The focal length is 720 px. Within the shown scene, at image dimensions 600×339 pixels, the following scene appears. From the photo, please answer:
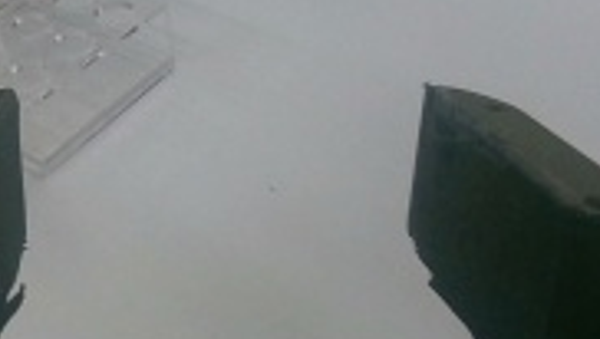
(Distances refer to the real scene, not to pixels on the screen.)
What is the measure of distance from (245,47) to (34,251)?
5.28 inches

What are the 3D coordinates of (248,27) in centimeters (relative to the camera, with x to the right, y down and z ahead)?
(-2.4, -6.5, 32.8)

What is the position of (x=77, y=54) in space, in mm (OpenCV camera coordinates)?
(-84, -44, 260)

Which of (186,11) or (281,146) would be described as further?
(186,11)

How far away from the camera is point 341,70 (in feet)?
1.002

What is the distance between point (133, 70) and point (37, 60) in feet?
0.169

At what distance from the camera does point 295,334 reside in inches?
8.48

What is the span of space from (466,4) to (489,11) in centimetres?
1.1

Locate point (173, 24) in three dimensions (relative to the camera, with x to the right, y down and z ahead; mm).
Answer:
(-60, -68, 330)

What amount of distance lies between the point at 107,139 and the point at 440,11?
0.162m

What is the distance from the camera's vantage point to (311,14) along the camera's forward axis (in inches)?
13.18

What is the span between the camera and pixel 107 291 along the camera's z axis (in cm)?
22.4

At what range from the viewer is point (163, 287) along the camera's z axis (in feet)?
0.741

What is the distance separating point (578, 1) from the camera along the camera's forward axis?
34.0cm

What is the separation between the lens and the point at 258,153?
0.270 metres

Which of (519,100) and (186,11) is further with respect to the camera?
(186,11)

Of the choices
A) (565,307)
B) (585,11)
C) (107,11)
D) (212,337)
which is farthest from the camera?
(585,11)

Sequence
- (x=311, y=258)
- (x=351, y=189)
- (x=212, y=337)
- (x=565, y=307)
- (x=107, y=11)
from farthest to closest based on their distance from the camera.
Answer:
1. (x=107, y=11)
2. (x=351, y=189)
3. (x=311, y=258)
4. (x=212, y=337)
5. (x=565, y=307)

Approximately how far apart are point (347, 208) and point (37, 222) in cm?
10.8

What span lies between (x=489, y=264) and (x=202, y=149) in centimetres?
18.9

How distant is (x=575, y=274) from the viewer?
0.081 metres

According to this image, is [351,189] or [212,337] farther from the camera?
[351,189]

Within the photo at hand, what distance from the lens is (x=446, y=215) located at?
0.101 m
